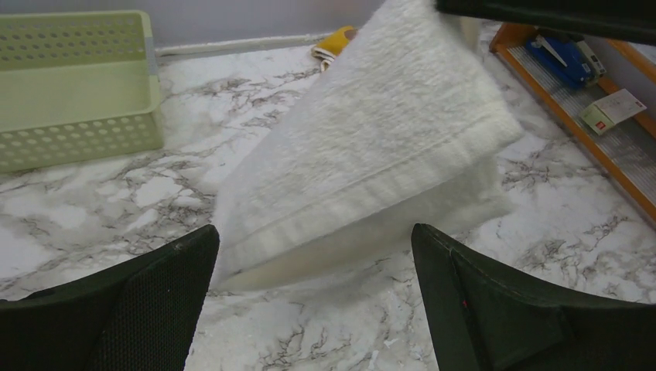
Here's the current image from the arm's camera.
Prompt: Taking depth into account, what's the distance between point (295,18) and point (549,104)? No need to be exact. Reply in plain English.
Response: About 51 cm.

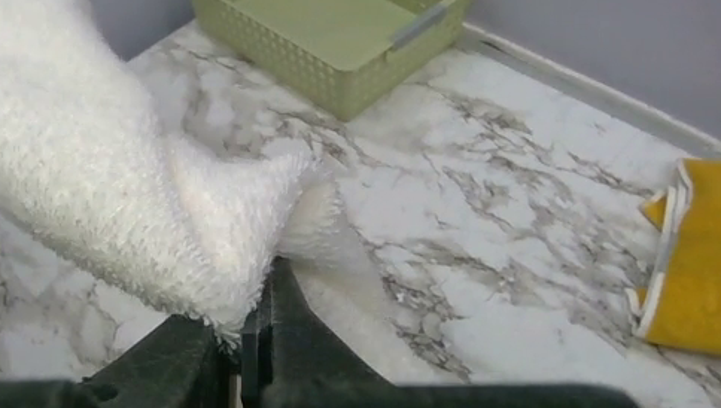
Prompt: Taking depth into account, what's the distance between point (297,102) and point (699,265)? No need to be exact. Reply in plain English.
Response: About 41 cm.

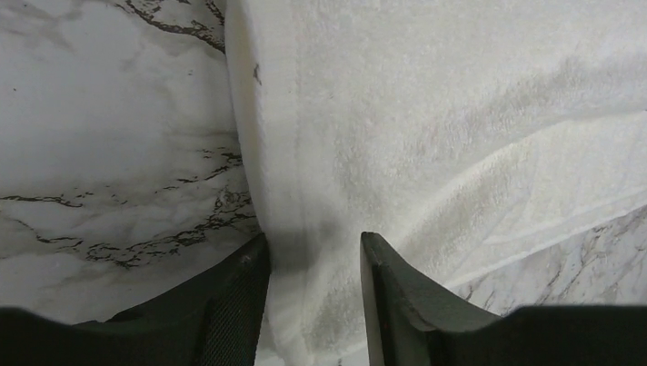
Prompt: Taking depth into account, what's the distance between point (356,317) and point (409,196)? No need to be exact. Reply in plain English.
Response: About 6 cm.

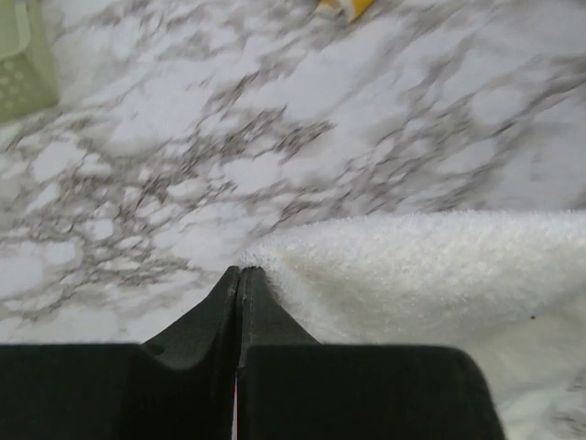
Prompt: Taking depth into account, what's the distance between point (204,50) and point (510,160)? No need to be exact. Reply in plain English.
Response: About 35 cm.

